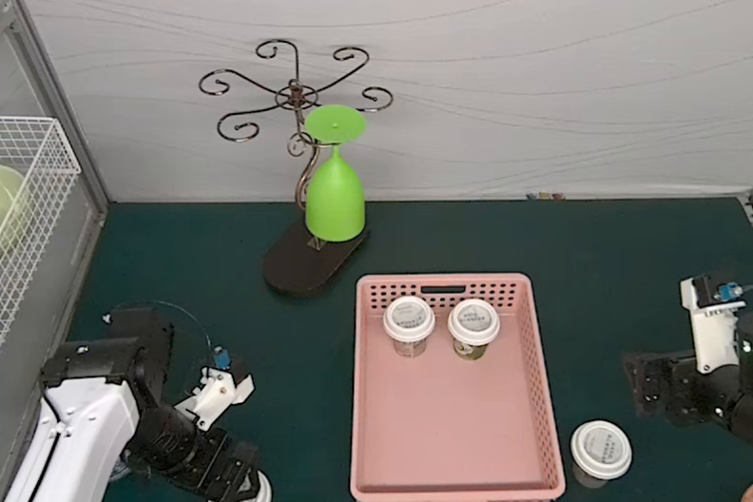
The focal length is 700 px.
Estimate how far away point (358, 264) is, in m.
1.154
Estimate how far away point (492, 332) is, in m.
0.974
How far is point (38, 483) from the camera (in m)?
0.475
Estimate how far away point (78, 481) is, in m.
0.484
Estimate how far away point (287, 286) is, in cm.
109.8
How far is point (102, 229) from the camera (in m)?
1.213
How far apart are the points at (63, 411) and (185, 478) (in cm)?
19.8
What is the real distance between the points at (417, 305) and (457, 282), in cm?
7.0
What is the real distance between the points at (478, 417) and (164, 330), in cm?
44.9
